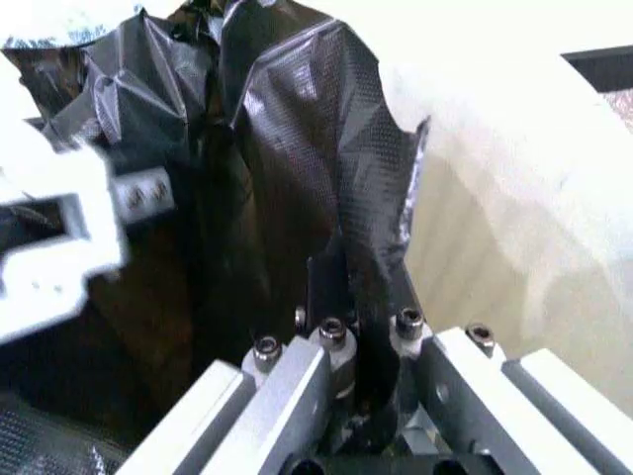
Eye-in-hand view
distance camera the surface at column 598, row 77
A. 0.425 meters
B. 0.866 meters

A

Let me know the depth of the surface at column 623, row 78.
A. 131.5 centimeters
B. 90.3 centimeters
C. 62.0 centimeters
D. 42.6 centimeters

D

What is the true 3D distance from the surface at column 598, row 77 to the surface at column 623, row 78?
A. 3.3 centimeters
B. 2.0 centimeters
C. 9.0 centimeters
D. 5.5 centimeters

A

